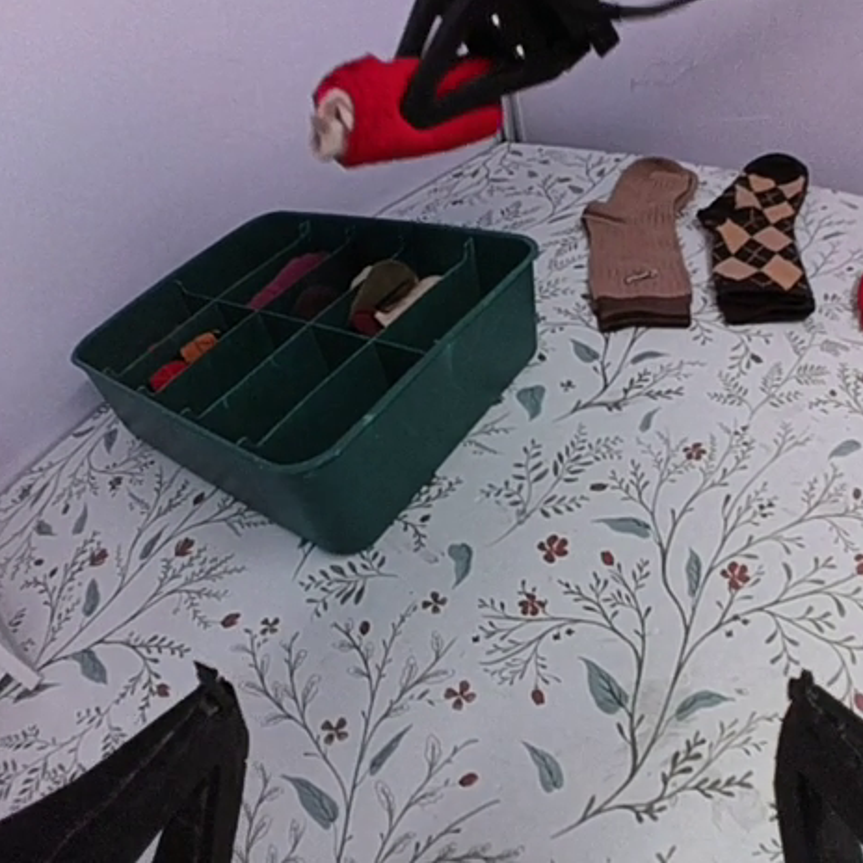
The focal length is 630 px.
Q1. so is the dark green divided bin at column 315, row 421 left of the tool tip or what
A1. Yes.

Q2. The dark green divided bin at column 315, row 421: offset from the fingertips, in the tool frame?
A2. 11.1 centimetres to the left; 7.1 centimetres down; 25.2 centimetres forward.

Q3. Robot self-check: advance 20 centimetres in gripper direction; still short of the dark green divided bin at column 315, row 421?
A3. Yes.

